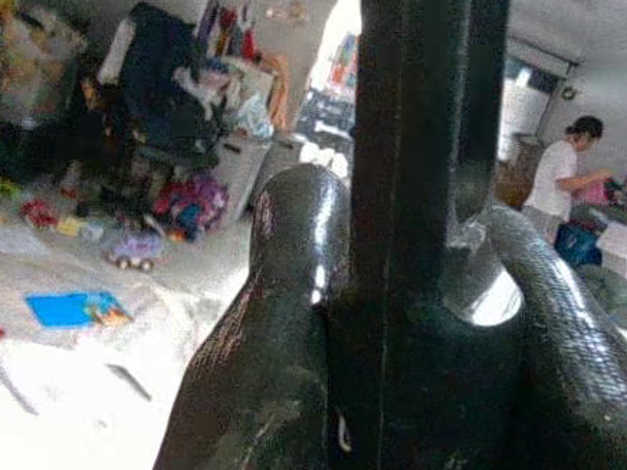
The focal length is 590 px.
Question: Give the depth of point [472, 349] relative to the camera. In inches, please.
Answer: About 2.3in.

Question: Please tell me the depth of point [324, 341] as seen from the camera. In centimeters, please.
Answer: Roughly 6.6cm from the viewpoint.

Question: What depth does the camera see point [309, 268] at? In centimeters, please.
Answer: Close to 7.3cm.

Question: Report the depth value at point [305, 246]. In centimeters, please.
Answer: I'd estimate 7.7cm.

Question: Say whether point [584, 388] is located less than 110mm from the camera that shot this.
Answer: Yes

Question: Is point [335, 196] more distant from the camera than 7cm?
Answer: Yes

